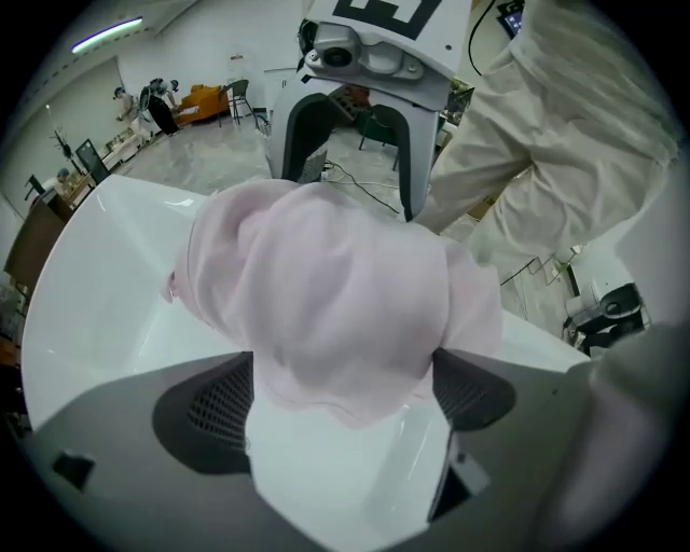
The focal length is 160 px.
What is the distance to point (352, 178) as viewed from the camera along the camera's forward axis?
1.172 m

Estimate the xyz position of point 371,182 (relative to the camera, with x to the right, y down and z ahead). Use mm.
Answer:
(212, -721, 1176)

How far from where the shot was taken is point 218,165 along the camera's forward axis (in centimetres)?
112.7

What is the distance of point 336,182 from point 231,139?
1709mm

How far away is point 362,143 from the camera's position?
60.41 inches

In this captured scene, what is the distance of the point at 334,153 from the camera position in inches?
53.23

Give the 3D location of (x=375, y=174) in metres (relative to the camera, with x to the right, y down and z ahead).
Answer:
(0.267, -0.856, 1.252)

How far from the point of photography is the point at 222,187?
984 mm

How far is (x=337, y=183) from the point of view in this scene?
1.119m

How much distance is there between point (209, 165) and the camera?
1.125 m

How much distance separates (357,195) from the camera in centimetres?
108.6

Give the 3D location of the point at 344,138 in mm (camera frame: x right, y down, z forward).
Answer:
(-1, -1573, 1565)

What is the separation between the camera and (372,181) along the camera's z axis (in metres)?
1.191
